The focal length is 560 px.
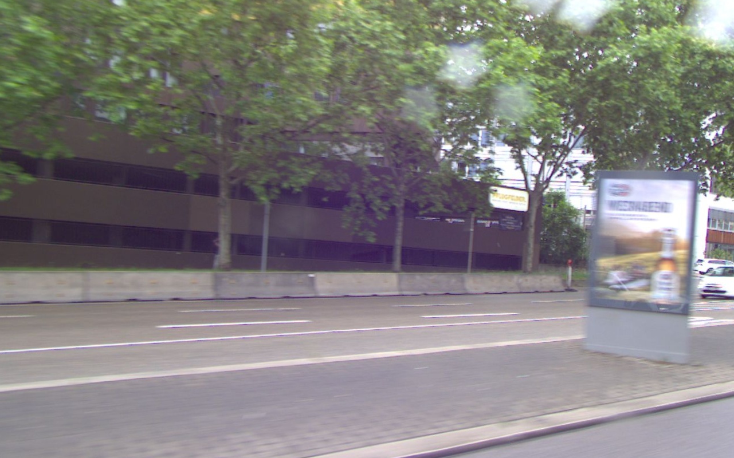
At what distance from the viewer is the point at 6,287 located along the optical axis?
574 inches

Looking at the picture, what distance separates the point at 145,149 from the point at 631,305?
2275cm

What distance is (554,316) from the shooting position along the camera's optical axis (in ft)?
42.2

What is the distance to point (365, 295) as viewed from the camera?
18.7 meters

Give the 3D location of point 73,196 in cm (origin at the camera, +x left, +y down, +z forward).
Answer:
(1240, -129, 2424)

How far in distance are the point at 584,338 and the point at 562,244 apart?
37073 mm

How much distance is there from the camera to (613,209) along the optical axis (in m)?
8.25

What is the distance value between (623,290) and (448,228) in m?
25.9

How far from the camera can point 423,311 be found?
13523mm

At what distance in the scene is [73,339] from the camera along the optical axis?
8.27m

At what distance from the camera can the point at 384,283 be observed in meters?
20.8

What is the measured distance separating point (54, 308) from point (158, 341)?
587 cm

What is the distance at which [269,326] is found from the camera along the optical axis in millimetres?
10071

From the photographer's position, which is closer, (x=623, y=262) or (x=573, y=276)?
(x=623, y=262)

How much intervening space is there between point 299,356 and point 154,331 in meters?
3.76

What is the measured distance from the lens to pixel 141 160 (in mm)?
26071

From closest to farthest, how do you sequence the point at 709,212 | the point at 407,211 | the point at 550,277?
the point at 550,277, the point at 407,211, the point at 709,212

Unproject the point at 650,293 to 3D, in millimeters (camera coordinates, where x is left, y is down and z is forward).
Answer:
(-4087, 904, 8015)

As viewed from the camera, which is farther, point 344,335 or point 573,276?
point 573,276

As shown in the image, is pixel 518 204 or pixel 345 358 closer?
pixel 345 358

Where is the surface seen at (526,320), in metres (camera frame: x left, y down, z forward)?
(-3.36, 1.86, 11.74)

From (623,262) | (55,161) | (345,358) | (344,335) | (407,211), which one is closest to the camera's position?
(345,358)

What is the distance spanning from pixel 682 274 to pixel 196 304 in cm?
1058
